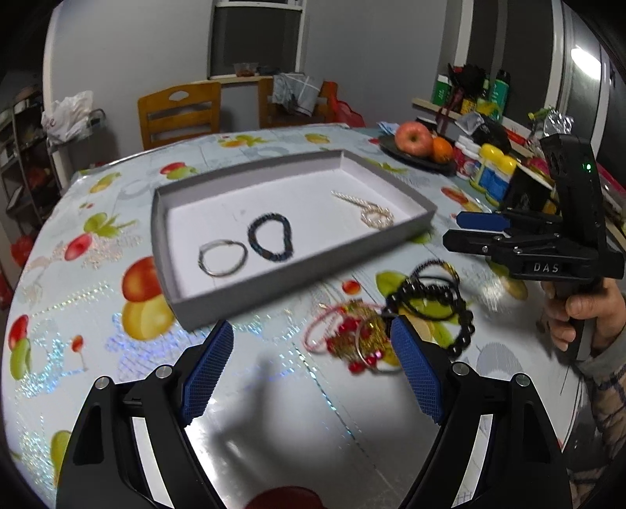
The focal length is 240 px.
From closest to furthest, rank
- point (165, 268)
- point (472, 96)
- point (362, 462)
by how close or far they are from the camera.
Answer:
point (362, 462) < point (165, 268) < point (472, 96)

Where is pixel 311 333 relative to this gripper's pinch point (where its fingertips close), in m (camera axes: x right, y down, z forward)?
(-0.001, 0.020, 0.040)

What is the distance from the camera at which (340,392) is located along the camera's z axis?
140mm

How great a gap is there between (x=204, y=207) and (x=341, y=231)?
0.559 feet

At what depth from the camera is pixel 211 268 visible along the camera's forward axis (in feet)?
0.666

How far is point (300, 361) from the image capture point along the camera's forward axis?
0.506ft

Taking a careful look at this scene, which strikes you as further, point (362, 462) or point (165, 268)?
point (165, 268)

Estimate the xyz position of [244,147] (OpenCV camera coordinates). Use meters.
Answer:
(-0.145, -0.235, 0.455)

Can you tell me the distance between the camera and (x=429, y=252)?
25.6 cm

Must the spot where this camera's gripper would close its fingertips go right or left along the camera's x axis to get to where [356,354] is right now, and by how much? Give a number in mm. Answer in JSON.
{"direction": "right", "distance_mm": 29}

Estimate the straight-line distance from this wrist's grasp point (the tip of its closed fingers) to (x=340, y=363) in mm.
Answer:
49

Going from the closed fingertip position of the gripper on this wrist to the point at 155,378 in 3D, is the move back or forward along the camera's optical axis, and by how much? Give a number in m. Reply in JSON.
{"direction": "back", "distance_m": 0.067}

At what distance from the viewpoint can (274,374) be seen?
0.145 metres

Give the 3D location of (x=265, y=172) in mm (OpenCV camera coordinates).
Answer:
(-67, -121, 318)

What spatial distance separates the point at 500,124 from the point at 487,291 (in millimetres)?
558

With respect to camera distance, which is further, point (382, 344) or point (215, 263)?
point (215, 263)

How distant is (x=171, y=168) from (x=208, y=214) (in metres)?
0.207

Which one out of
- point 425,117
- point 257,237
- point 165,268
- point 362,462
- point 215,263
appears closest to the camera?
point 362,462

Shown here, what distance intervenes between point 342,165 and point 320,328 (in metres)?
0.296

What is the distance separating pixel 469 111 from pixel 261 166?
931mm

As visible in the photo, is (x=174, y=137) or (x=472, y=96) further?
(x=174, y=137)

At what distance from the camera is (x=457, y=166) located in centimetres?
47.8

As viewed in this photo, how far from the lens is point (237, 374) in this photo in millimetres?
142

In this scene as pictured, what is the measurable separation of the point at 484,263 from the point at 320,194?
0.239 meters

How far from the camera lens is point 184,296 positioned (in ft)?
0.583

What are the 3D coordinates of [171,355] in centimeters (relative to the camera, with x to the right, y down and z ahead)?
(-10.2, 7.0, 14.2)

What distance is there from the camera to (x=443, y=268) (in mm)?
237
